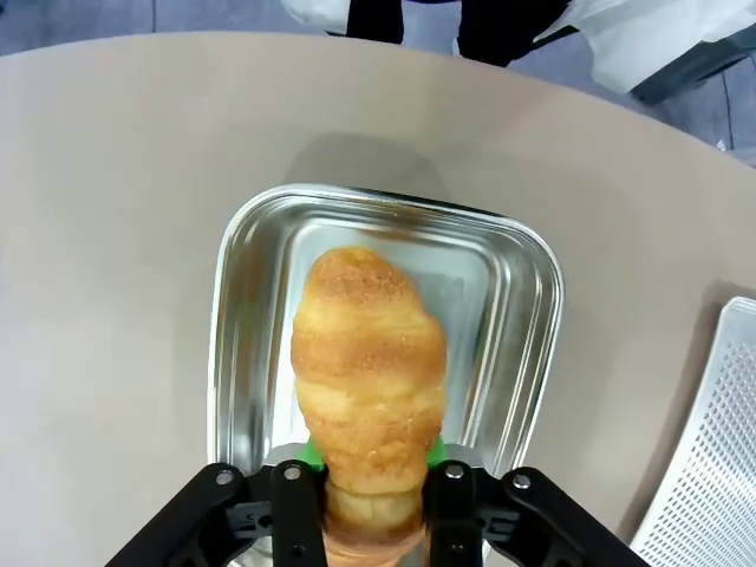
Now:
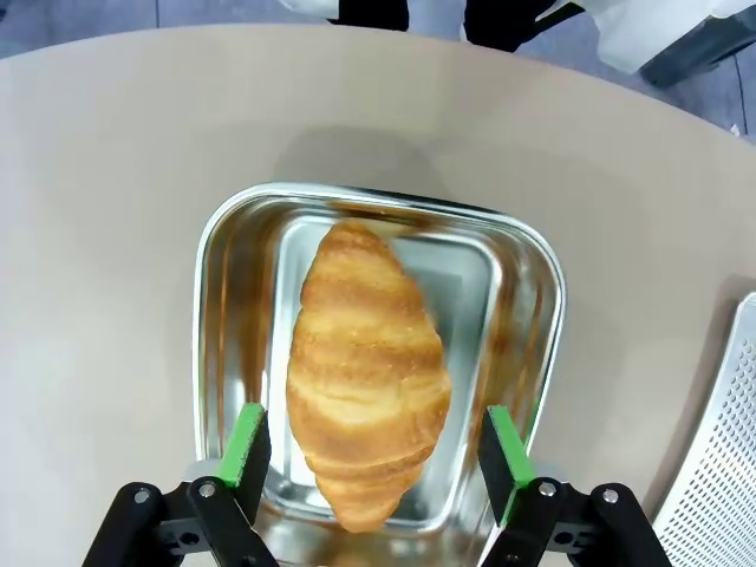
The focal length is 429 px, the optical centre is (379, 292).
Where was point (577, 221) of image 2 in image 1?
[570, 229]
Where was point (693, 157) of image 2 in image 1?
[680, 170]
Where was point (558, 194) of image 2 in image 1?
[553, 203]
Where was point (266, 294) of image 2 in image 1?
[278, 293]
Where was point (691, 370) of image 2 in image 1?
[677, 371]
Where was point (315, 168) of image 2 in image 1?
[327, 173]
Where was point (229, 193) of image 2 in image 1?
[247, 196]
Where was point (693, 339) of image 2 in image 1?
[679, 341]
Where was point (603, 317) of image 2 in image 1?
[594, 319]
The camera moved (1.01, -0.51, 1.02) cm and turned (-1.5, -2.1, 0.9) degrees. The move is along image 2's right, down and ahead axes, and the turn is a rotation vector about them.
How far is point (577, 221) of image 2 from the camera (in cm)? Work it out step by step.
Same point in image 1: (570, 229)
Lens distortion: too large to triangulate
Depth by eye ~ 18.1 cm
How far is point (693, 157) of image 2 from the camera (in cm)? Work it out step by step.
Same point in image 1: (680, 170)
Lens distortion: too large to triangulate
Depth by eye ~ 16.8 cm
